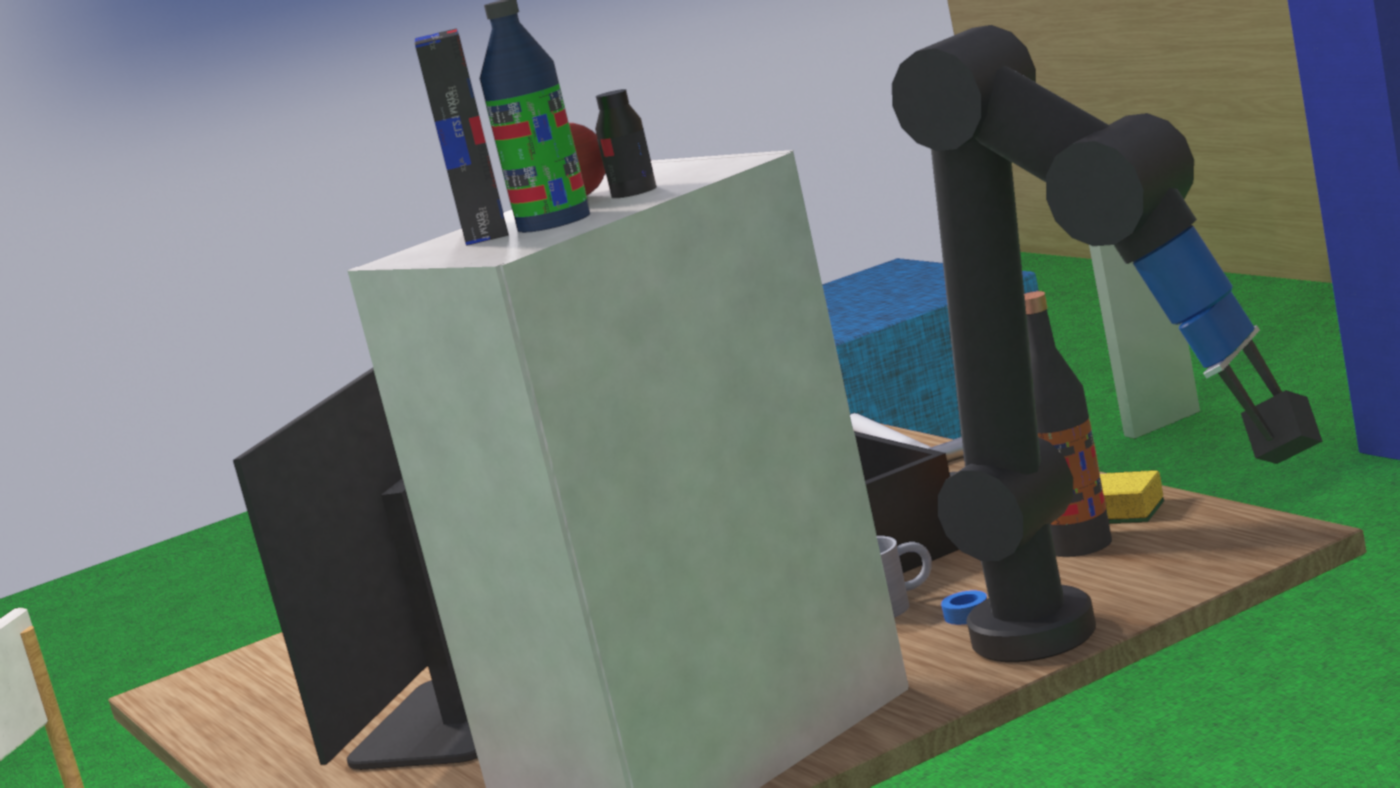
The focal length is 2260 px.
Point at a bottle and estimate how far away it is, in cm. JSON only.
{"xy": [1067, 436], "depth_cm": 253.7}
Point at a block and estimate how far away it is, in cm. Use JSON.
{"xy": [1284, 426], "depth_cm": 209.3}
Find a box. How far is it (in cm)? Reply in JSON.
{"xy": [461, 136], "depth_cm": 204.5}
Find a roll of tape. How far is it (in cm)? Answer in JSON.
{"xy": [961, 606], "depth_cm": 245.0}
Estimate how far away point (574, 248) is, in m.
1.985
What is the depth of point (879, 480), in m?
2.617
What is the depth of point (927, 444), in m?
3.125
